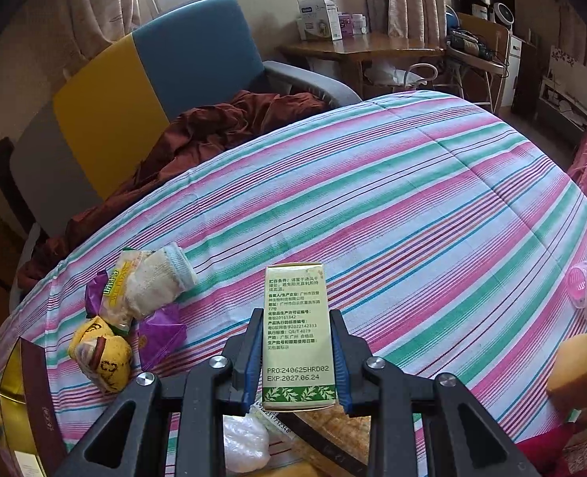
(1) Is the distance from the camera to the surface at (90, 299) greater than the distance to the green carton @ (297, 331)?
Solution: Yes.
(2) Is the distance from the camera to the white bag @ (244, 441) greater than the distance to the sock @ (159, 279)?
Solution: No.
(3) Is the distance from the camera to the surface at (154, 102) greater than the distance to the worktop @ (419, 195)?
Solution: Yes.
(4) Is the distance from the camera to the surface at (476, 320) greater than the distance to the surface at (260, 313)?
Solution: Yes.
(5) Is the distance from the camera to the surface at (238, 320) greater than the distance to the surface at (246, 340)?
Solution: Yes.
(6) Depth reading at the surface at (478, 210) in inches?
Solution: 8.0
